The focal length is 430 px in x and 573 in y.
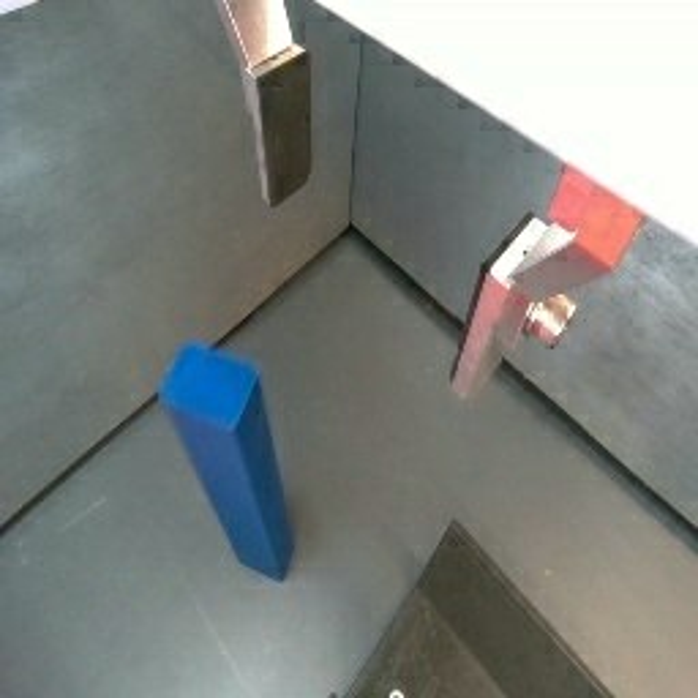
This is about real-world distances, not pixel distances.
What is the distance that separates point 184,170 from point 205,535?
204 millimetres

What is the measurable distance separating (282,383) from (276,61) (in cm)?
23.5

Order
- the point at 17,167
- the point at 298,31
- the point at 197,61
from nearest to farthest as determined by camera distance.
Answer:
the point at 17,167
the point at 197,61
the point at 298,31

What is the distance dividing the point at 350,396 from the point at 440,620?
0.133 m

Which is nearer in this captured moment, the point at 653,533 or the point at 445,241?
the point at 653,533

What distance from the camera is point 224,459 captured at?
16.9cm

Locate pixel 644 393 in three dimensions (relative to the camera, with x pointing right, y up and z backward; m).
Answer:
(0.208, -0.022, -0.289)

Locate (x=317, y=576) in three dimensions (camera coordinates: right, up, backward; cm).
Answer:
(-1.5, -10.7, -27.1)

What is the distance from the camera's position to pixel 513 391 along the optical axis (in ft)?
1.092

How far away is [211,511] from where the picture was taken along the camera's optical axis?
0.290 meters

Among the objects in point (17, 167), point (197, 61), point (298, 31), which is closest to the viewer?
point (17, 167)

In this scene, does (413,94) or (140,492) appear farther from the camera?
(413,94)

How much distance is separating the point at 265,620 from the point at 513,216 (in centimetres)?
28.2

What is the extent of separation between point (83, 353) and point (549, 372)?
1.111ft

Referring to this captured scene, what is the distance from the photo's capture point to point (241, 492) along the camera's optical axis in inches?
7.42

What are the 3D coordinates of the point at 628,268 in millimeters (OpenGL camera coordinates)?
(200, 44, -294)

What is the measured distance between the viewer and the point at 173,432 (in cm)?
31.8

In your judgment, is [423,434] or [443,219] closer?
[423,434]

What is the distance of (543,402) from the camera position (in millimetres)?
328

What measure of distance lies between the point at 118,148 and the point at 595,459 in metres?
0.382

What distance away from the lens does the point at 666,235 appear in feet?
0.932

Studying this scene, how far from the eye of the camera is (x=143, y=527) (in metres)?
0.285

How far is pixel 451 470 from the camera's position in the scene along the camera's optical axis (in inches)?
11.93
